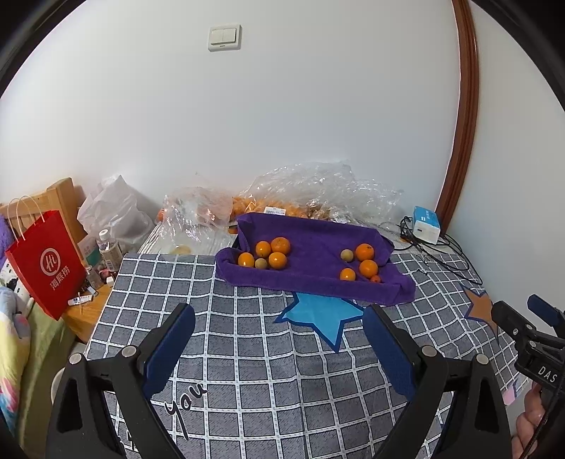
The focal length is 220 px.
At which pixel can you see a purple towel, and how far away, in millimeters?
(314,261), 447 millimeters

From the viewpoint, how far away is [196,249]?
449 millimetres

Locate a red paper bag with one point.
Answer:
[46,261]

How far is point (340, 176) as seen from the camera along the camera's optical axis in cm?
59.8

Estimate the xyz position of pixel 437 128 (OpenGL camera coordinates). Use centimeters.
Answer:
(54.0, 39.7, -51.0)

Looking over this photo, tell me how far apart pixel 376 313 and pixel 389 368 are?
1.19 inches

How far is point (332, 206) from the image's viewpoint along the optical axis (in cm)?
57.3

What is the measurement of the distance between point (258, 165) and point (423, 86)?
24.03 inches

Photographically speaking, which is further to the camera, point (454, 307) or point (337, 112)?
point (337, 112)

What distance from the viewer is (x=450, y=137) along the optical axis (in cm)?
52.0

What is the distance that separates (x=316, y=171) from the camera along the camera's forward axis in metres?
0.591

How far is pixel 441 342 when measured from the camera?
27.8cm

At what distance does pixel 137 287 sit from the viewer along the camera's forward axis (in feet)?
1.123

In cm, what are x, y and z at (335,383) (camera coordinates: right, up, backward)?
(7.6, -18.6, -24.2)

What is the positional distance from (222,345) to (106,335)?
0.665ft

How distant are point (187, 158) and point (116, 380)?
0.648 metres

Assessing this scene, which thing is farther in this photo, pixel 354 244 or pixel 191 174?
pixel 191 174

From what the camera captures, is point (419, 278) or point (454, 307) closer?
point (454, 307)

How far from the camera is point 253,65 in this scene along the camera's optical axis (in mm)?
431
